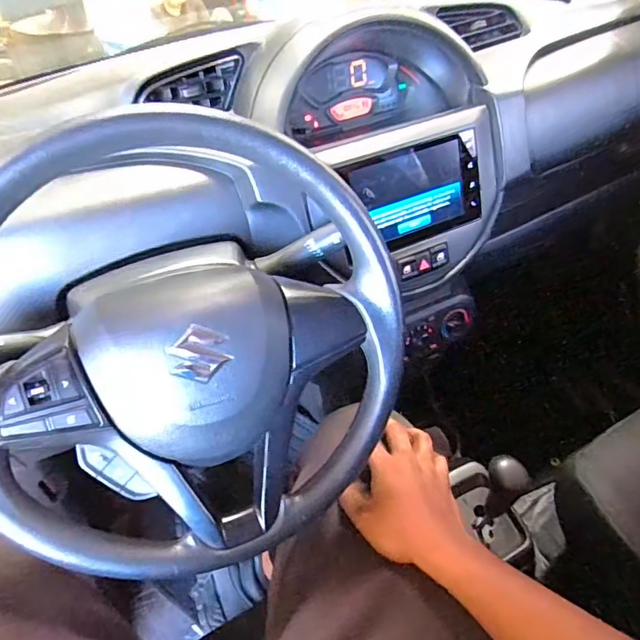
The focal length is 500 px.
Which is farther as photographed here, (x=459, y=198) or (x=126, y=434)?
(x=459, y=198)

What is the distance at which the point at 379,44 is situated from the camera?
0.620 m

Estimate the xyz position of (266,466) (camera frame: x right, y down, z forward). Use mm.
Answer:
(-46, 126, 426)

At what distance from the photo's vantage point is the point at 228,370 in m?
0.386

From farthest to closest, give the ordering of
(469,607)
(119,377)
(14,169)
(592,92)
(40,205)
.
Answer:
(592,92)
(40,205)
(469,607)
(119,377)
(14,169)

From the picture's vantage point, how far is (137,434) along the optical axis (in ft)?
1.250

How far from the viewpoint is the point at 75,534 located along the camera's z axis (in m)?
0.374

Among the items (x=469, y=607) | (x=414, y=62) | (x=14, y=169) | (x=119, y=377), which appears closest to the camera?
(x=14, y=169)

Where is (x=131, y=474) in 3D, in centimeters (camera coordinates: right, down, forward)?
(-15.1, 12.4, 39.8)

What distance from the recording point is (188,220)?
1.723 ft

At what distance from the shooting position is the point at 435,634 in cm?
43.8

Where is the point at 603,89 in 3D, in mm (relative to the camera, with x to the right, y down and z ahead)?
(407, -331, 709)

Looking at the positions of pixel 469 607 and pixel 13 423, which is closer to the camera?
pixel 13 423

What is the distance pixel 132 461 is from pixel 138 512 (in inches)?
1.60

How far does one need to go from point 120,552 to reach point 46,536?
0.055 metres

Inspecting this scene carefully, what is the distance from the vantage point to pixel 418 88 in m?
0.650

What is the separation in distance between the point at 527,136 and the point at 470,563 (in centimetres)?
50.6

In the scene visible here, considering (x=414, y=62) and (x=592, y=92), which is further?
(x=592, y=92)

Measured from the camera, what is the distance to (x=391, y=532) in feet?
1.570

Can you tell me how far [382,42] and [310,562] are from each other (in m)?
0.605

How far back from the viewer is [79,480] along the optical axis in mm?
381

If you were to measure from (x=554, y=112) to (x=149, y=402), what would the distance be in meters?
0.623

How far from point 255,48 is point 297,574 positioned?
557 millimetres
